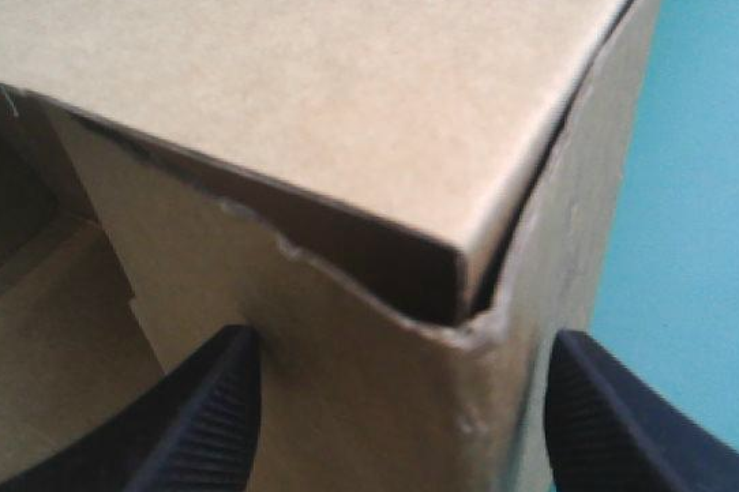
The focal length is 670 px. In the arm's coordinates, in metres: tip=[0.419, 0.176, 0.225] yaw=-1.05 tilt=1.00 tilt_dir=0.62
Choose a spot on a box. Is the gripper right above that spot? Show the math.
Box: pixel (338, 124)
Going straight down, the gripper lands at: (404, 375)
Error right in the picture ≈ -0.003 m
Error up in the picture ≈ 0.018 m
Picture right, in the arm's axes = (cos(yaw), sin(yaw)) = (cos(-1.05), sin(-1.05)) = (0.498, -0.867)
Picture up, in the arm's axes = (-sin(yaw), cos(yaw)) = (0.867, 0.498)
Move = error right × picture right + error up × picture up = -0.003 × (0.498, -0.867) + 0.018 × (0.867, 0.498) = (0.014, 0.012) m
New position = tip + move = (0.419, 0.176) + (0.014, 0.012) = (0.433, 0.188) m
Distance to move = √(0.014² + 0.012²) = 0.018 m
Lined up (within 0.02 m)? 0.018 < 0.02, so yes
